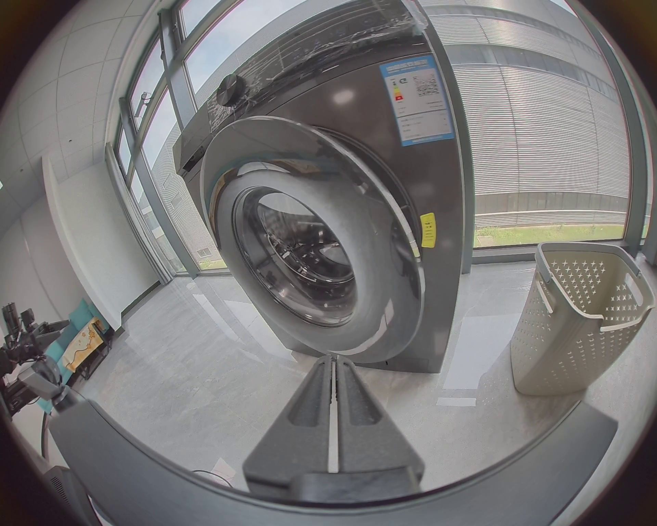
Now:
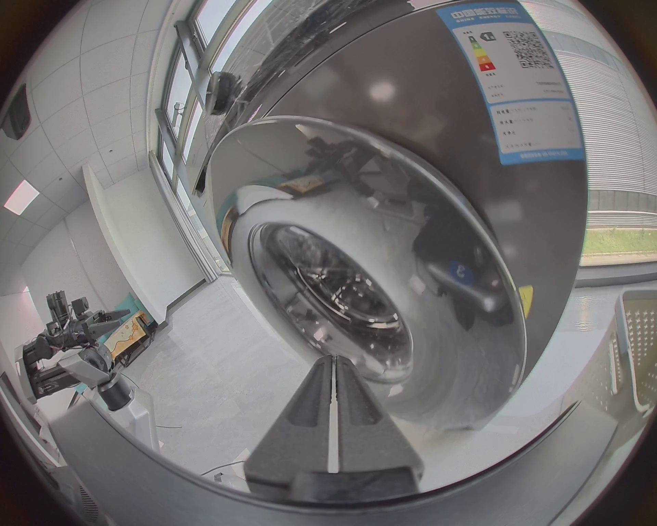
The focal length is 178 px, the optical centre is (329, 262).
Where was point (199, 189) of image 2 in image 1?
[187, 168]
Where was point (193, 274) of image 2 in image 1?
[148, 276]
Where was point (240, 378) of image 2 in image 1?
[210, 367]
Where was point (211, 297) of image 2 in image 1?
[168, 298]
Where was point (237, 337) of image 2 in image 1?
[202, 331]
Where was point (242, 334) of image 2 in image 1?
[206, 327]
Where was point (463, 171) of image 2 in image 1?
[384, 151]
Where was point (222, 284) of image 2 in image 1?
[177, 285]
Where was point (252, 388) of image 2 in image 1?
[224, 374]
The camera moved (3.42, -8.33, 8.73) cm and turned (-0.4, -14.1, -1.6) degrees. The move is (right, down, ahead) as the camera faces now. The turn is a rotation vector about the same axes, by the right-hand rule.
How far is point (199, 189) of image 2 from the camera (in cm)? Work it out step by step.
In image 1: (187, 168)
Lens distortion: too large to triangulate
Depth ≈ 31.9 cm
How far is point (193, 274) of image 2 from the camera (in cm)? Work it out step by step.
In image 1: (148, 276)
Lens distortion: too large to triangulate
Depth ≈ 307.9 cm
